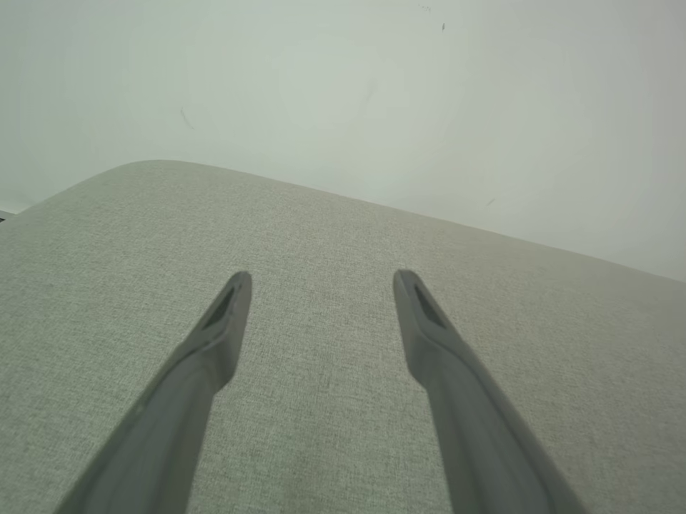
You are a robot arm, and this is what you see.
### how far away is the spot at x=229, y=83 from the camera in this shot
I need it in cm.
59.0

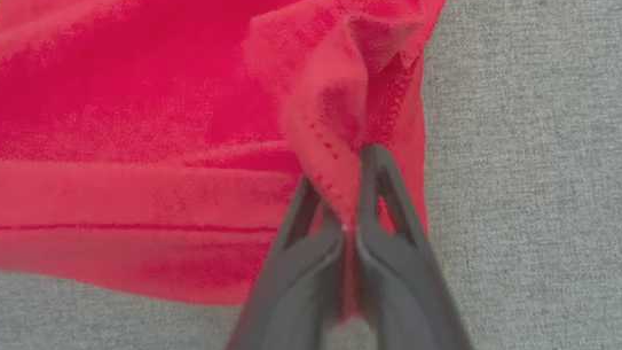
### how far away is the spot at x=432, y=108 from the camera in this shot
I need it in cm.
16.5

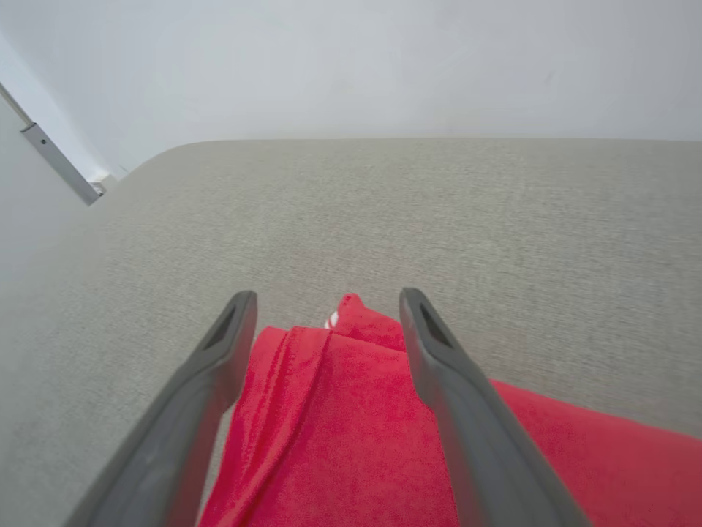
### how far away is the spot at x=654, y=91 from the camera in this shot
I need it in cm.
41.1

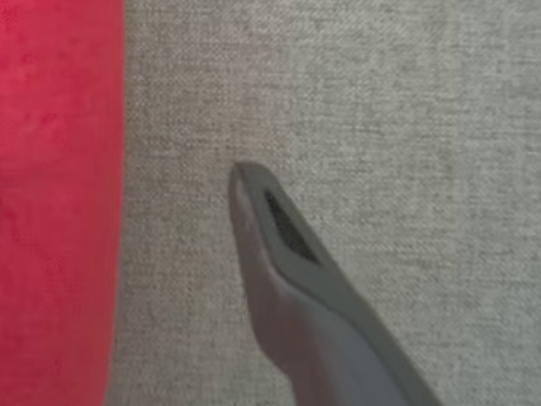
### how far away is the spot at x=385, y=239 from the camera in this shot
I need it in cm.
14.0

